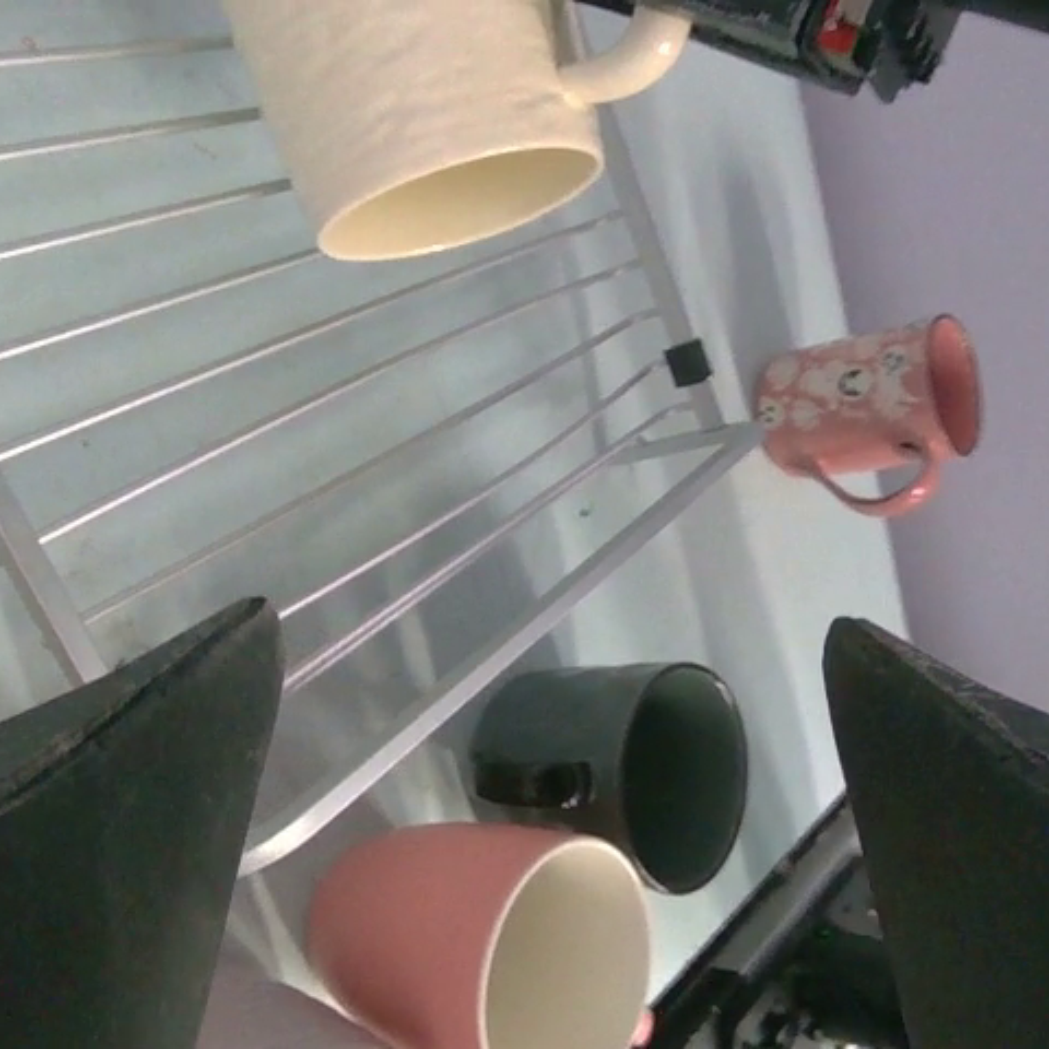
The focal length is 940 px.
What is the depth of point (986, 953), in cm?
9.3
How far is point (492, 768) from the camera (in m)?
0.347
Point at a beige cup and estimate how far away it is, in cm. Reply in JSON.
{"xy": [429, 103], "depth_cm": 24.1}
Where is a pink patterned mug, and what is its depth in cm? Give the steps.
Location: (866, 403)
Opposite edges: (766, 451), (979, 401)
Size in pixels = √((979 - 766)² + (451 - 401)²) = 219 px
Actual size ≈ 13.3 cm
Depth = focal length · actual size / size in pixels = 940 · 13.3 / 219 = 57.1 cm
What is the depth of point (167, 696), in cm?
10.8
